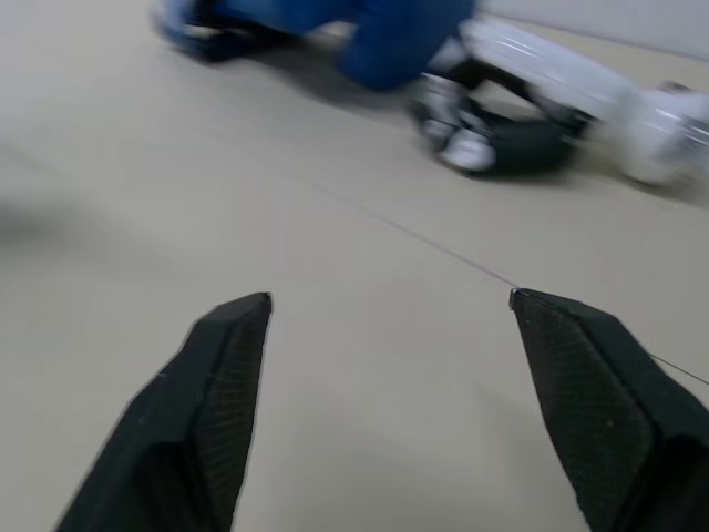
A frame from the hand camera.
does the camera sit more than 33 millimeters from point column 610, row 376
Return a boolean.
true
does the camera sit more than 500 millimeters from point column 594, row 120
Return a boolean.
false
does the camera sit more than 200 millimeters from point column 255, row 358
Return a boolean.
false
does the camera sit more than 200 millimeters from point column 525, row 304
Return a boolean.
false
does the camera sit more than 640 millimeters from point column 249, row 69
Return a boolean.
false
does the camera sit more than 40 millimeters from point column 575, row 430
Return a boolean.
true
